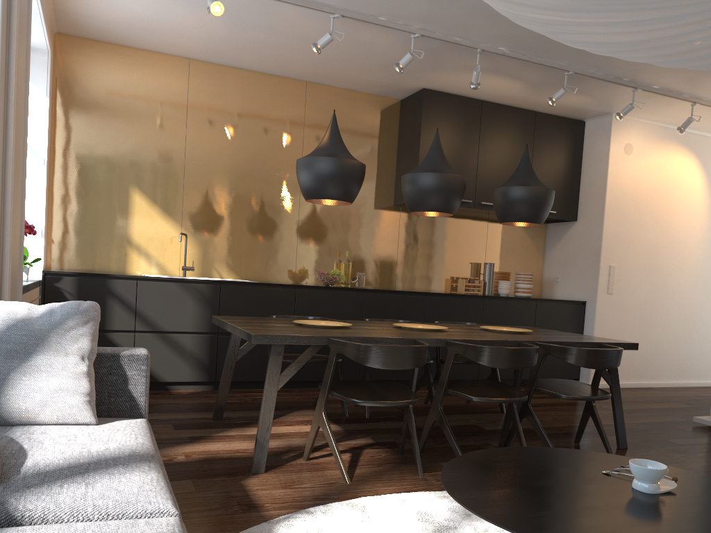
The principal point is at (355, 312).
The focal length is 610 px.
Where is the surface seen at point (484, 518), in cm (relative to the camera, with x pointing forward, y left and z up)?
(134, -28, -45)

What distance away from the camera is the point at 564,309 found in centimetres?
629

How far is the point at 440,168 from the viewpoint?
375 centimetres

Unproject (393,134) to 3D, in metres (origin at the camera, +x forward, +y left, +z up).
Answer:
(6.15, -0.38, 1.78)

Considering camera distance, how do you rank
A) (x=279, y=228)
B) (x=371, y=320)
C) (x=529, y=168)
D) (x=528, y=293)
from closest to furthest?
(x=529, y=168) < (x=371, y=320) < (x=279, y=228) < (x=528, y=293)

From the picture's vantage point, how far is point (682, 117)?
616 centimetres

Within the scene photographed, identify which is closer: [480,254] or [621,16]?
[621,16]

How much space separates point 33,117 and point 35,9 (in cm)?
95

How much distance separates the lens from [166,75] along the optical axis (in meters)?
5.28

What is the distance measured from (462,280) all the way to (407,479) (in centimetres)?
369

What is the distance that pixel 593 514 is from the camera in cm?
140

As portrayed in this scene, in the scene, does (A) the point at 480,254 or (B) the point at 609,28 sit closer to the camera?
(B) the point at 609,28

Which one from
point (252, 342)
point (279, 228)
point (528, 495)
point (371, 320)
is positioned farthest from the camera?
point (279, 228)

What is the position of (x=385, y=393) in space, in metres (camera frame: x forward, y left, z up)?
(3.14, -0.15, -0.42)

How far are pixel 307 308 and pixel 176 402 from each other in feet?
4.45

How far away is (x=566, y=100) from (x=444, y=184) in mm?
2902

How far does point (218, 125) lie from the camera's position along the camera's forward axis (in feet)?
18.0

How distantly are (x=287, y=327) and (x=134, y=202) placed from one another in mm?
2624

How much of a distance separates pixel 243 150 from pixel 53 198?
165 cm

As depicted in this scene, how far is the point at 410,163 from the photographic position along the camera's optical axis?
5918 mm

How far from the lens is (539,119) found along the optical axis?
6.26 m

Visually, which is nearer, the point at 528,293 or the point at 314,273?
the point at 314,273

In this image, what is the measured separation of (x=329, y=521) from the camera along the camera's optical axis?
242 cm
